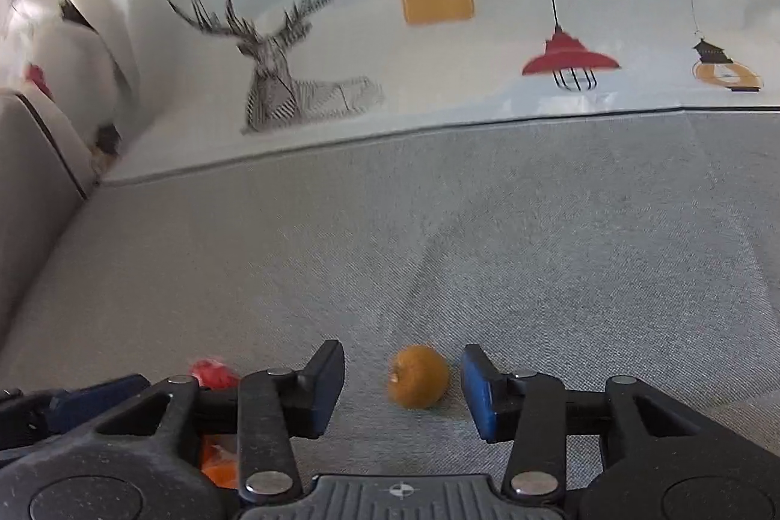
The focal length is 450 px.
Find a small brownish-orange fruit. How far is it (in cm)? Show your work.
Location: (418, 376)
Edge pixels: (419, 344), (419, 409)
Size in pixels = 409 − 344 = 65 px
True size ≈ 2.8 cm
Distance from the camera = focal length × true size ÷ size in pixels = 450 × 2.8 ÷ 65 = 19.4 cm
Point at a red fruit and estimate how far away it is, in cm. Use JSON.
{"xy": [213, 373], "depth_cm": 19.0}
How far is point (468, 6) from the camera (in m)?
0.341
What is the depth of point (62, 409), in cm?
13.3
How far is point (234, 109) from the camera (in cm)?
37.8
